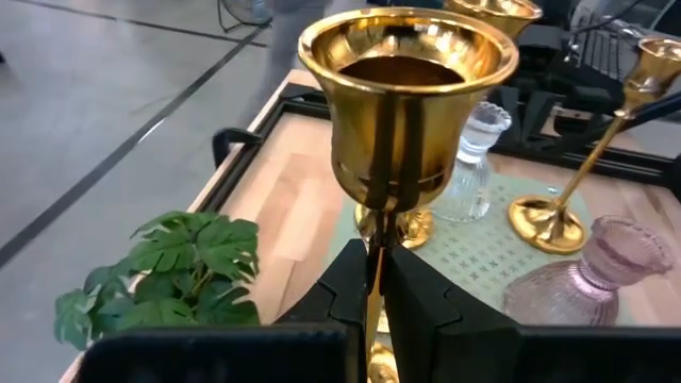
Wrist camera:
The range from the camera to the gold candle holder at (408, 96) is 6.4 cm.
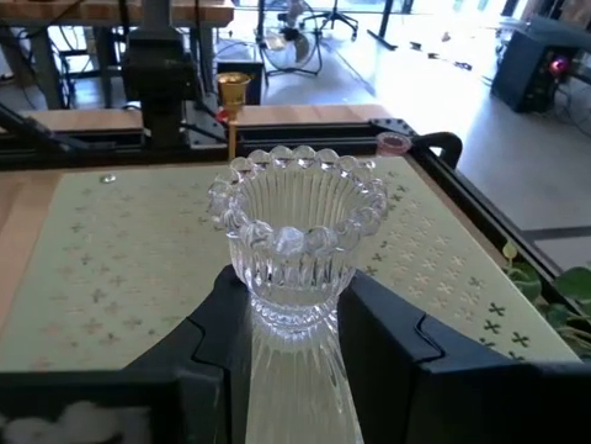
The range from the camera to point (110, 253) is 18.8 cm.
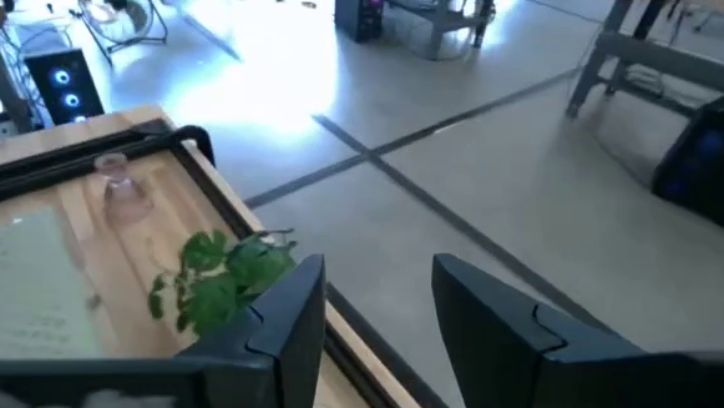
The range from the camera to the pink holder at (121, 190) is 58.8 cm.
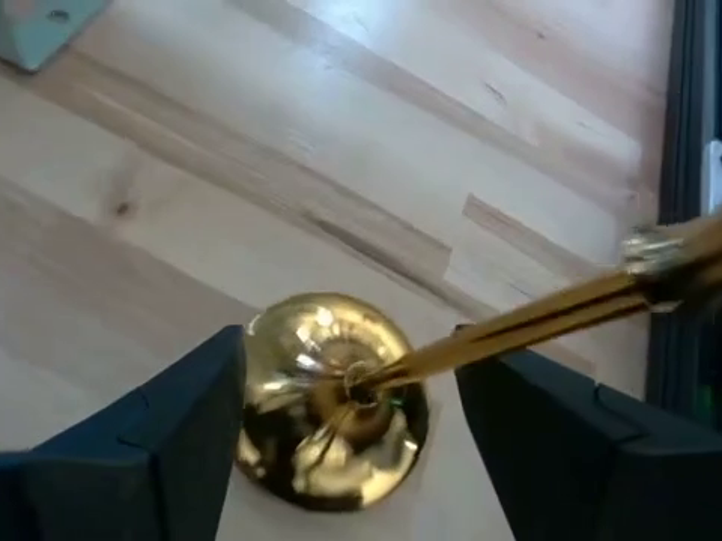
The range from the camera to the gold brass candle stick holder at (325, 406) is 14.2 cm.
